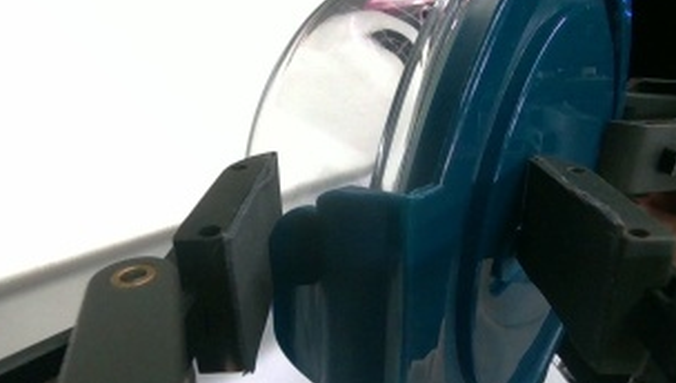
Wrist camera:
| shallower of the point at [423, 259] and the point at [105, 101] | The point at [423, 259] |
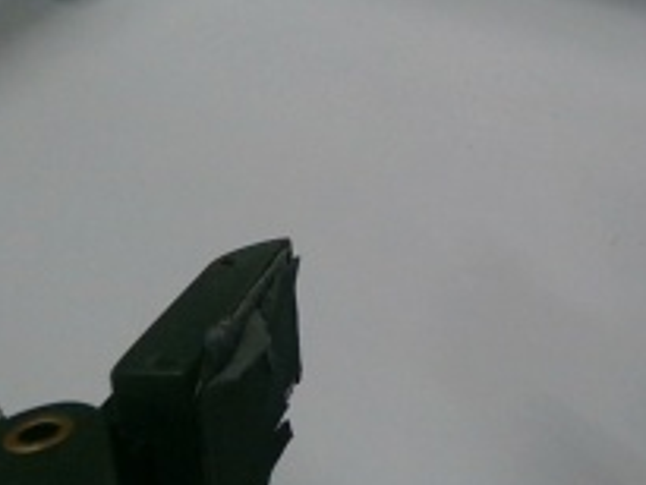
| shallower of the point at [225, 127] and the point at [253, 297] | The point at [253, 297] |
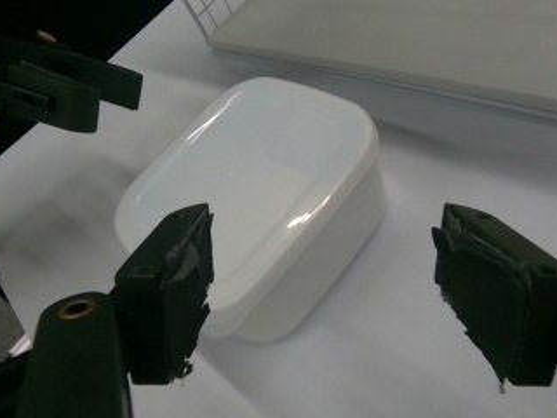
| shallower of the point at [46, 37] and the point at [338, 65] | The point at [46, 37] |
